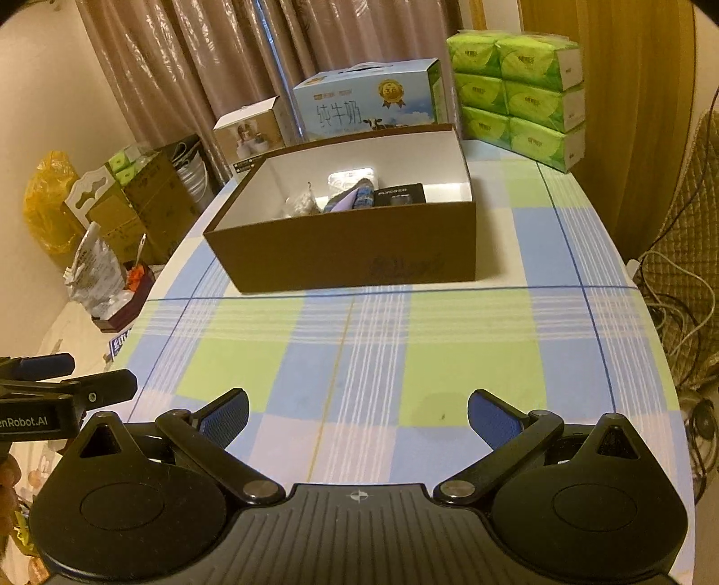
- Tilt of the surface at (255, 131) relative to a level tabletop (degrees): 90
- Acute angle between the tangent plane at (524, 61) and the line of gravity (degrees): 9
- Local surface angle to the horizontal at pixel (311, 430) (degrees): 0
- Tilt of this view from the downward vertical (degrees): 45
